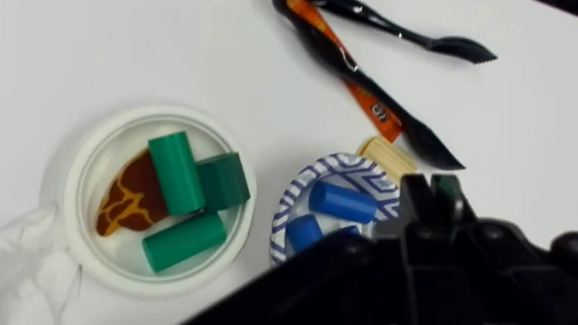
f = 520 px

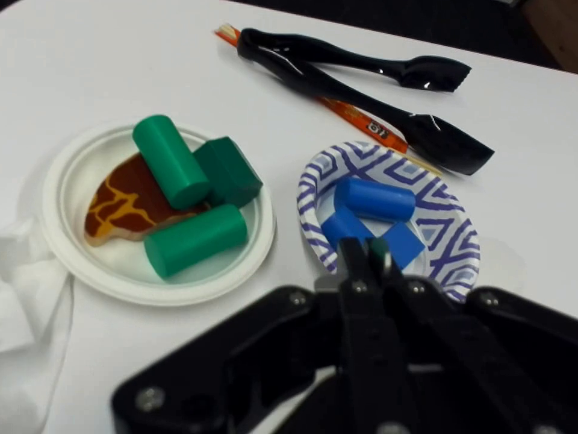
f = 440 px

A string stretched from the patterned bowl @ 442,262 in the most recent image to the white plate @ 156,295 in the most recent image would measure 211 mm.
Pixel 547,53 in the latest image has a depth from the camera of 3003 mm.
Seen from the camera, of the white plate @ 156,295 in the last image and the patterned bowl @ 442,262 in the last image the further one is the patterned bowl.
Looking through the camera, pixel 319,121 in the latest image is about 433 mm away.
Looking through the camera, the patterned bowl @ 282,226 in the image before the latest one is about 454 mm away.
